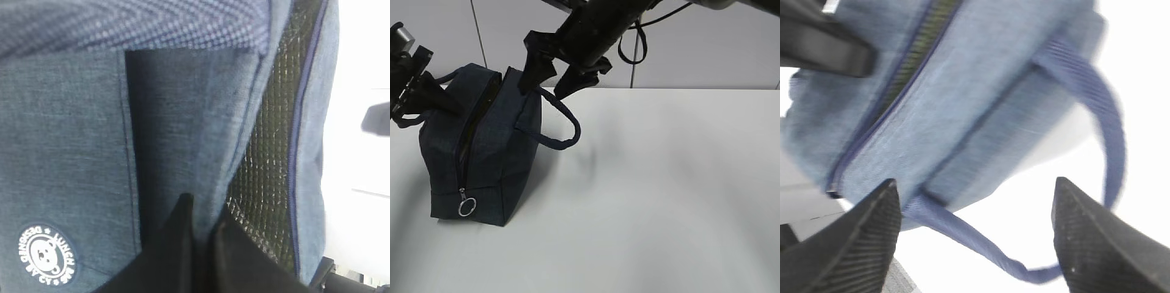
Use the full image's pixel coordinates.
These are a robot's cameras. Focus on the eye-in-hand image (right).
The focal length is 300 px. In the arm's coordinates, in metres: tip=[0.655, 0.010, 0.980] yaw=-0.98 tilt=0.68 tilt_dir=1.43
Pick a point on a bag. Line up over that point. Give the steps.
Bag: at (981, 91)
Spot straight below the gripper: (1072, 161)
Offset right in the picture ≈ -0.012 m
Offset up in the picture ≈ 0.048 m
Picture right, in the arm's axes = (cos(yaw), sin(yaw)) = (cos(-0.98), sin(-0.98)) = (0.557, -0.830)
Picture up, in the arm's axes = (-sin(yaw), cos(yaw)) = (0.830, 0.557)
Move = offset right · picture right + offset up · picture up = -0.012 · (0.557, -0.830) + 0.048 · (0.830, 0.557) = (0.033, 0.037) m
Target = tip + move = (0.655, 0.010) + (0.033, 0.037) = (0.688, 0.047) m
Length of the move = √(0.033² + 0.037²) = 0.050 m
Lined up before moving (within 0.02 m)? 0.050 ≥ 0.02, so no
